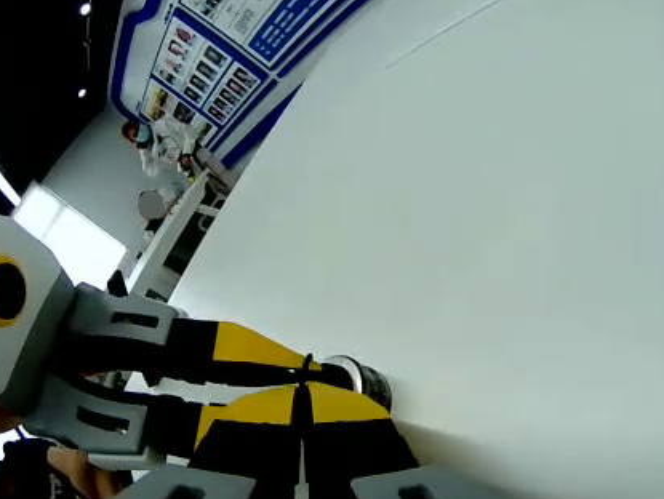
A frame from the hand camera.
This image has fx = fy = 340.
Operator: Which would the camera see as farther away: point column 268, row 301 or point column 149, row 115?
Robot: Point column 149, row 115
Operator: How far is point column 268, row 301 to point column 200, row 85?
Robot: 338.4cm
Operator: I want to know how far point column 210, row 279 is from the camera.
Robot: 44.0cm
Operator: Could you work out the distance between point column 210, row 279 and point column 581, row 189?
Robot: 43.0cm
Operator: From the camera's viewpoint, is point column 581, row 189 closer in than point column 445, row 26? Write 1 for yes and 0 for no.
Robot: 1
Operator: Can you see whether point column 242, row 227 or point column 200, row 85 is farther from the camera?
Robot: Point column 200, row 85
